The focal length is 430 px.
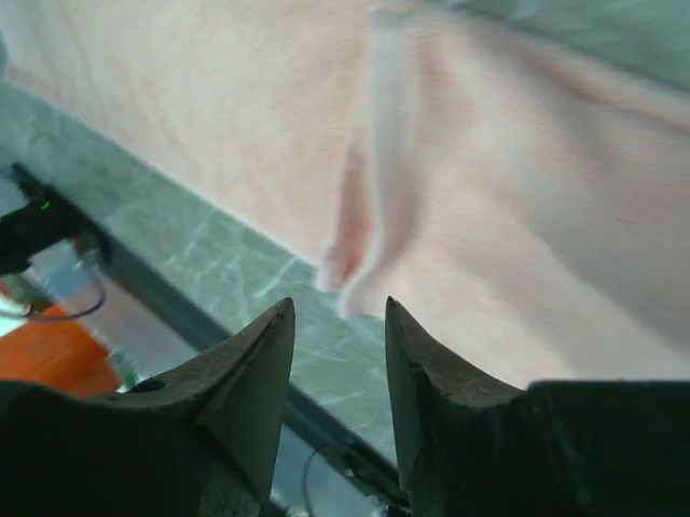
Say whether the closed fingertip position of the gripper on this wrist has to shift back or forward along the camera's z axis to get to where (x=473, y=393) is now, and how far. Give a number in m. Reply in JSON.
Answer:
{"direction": "back", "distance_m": 0.080}

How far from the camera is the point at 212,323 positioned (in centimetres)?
49.8

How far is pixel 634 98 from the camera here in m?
0.142

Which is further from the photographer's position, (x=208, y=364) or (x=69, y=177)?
(x=69, y=177)

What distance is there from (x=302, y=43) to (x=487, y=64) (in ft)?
0.306

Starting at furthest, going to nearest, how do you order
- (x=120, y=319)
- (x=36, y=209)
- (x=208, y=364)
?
(x=120, y=319) → (x=36, y=209) → (x=208, y=364)

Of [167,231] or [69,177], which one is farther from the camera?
[69,177]

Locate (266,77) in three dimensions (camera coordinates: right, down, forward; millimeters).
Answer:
(-47, -97, 228)

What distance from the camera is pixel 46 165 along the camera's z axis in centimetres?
53.8

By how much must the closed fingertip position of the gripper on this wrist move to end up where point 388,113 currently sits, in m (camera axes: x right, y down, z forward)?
(0.021, -0.081, 0.038)

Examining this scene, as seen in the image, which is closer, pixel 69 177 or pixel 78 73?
pixel 78 73

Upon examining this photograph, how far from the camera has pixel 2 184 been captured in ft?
2.263

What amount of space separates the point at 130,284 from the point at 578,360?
57.9 centimetres

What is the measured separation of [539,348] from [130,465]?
0.718 feet

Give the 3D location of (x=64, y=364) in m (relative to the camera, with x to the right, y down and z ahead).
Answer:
(-0.804, 0.301, 1.164)

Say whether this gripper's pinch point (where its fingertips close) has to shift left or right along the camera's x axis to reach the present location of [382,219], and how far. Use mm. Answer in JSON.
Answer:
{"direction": "right", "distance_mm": 20}

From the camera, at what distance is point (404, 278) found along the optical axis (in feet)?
0.808

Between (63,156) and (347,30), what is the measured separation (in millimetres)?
452

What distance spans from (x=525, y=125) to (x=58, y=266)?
0.932 m

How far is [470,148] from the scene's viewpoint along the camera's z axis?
0.182 meters

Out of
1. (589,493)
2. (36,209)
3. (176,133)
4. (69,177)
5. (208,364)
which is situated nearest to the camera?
(589,493)

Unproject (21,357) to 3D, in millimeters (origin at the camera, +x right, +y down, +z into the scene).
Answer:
(-914, 277, 1151)

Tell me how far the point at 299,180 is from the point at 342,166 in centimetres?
3.5

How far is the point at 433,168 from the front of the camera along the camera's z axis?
196 millimetres

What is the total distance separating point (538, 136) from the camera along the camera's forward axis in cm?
16.6

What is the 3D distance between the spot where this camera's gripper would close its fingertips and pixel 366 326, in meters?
0.171

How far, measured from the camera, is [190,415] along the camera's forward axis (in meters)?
0.057
